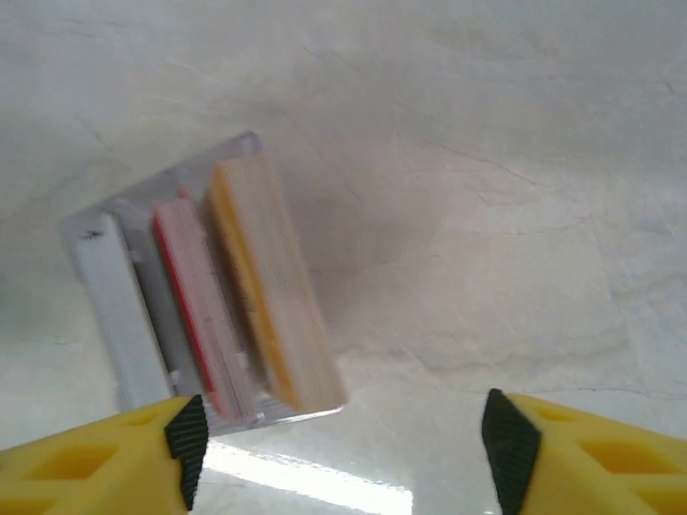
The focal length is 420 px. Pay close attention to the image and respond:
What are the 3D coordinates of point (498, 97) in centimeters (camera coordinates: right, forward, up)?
(7.3, 19.2, 7.4)

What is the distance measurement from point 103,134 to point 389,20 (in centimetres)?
15.7

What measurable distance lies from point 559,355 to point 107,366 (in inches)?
9.13

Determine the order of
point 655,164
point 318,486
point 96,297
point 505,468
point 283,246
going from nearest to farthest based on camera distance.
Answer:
point 505,468, point 283,246, point 96,297, point 655,164, point 318,486

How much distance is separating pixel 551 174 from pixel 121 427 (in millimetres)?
191

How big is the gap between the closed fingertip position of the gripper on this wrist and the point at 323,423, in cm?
13.0

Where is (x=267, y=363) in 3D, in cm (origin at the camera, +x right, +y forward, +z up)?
(-2.5, 14.9, -3.7)

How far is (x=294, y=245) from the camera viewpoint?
0.438 ft

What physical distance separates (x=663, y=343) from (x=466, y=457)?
0.104m

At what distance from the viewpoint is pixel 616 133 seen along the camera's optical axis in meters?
0.186

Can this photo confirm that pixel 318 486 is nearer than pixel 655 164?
No

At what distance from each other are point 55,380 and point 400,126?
0.761 ft

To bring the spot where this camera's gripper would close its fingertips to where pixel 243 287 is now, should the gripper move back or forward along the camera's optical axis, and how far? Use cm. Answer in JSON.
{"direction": "forward", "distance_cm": 5.6}

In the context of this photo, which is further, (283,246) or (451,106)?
(451,106)

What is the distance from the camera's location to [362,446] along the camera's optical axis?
21.1 centimetres

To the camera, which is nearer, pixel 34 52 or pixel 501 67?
pixel 501 67

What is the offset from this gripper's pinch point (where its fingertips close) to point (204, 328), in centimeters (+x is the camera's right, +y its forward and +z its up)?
(-5.0, 5.9, 1.0)

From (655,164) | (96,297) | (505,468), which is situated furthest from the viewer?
(655,164)

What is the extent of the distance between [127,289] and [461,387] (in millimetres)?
154

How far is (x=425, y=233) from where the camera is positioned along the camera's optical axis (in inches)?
7.88

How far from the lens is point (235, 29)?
0.208 meters

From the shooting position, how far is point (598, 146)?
0.187 meters

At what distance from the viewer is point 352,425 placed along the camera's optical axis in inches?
8.30

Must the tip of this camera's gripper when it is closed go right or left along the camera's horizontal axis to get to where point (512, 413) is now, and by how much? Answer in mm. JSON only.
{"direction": "right", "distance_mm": 31}

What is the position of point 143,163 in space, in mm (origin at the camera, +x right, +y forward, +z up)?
(-102, 219, 50)

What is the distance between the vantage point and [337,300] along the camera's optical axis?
0.683ft

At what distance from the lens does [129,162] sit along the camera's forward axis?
8.66 inches
